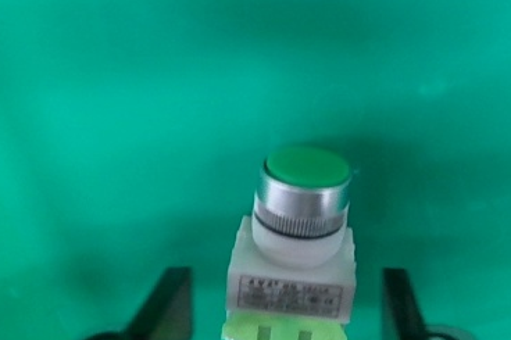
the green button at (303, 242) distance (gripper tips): 30 millimetres
